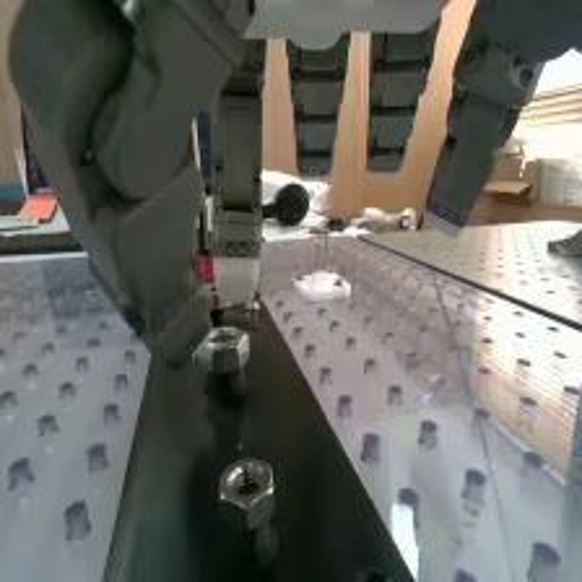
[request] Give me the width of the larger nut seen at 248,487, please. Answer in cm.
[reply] 1.3 cm
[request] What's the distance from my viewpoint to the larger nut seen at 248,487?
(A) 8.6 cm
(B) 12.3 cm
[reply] (A)
